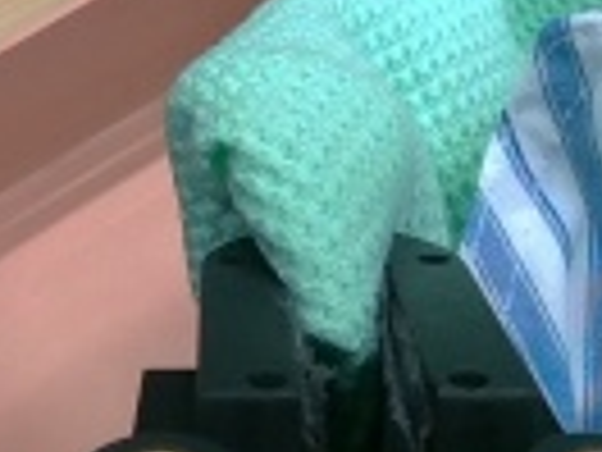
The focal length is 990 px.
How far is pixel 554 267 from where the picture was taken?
0.125 metres

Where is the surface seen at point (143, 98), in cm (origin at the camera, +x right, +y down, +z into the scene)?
(-5.1, -4.1, 32.3)

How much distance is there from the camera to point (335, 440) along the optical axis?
3.76 inches

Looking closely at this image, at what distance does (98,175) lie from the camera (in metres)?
0.315

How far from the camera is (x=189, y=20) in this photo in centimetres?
31.5

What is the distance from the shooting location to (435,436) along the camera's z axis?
76 mm

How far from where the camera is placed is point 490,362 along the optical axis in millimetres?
81

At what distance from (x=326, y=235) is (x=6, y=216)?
0.236 m

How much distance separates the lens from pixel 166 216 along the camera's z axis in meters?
0.306

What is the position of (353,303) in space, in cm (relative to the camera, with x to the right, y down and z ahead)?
(0.5, 0.7, 9.3)

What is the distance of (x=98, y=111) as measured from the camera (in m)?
0.317

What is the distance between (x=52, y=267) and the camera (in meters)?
0.299

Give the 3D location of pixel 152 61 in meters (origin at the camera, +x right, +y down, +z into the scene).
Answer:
(-0.047, -0.051, 0.316)
